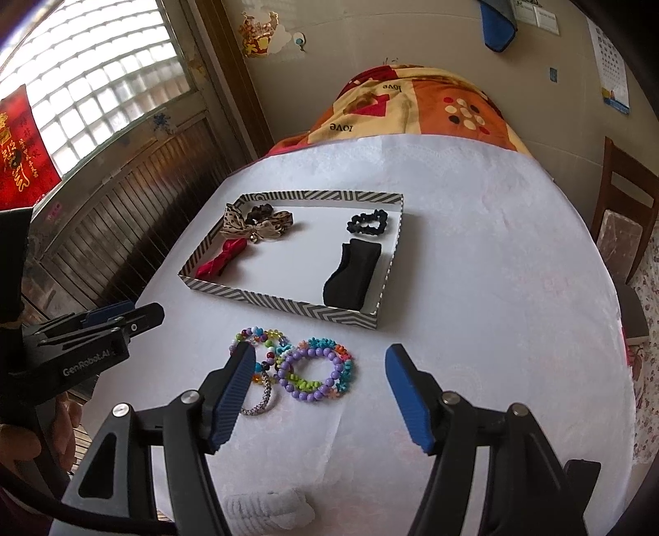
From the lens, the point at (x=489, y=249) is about 31.1 centimetres away.
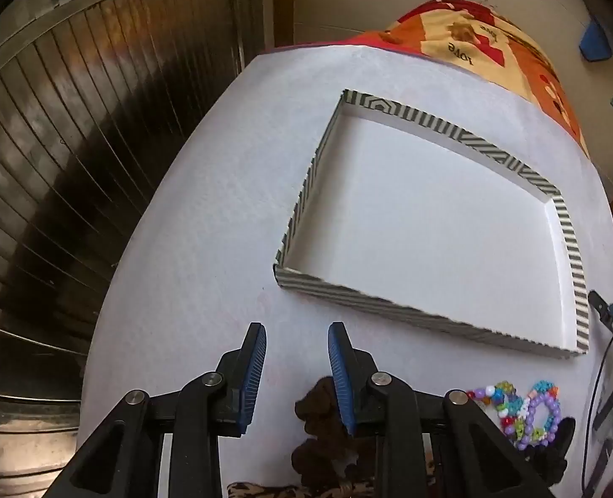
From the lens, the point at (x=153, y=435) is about 5.5 centimetres away.
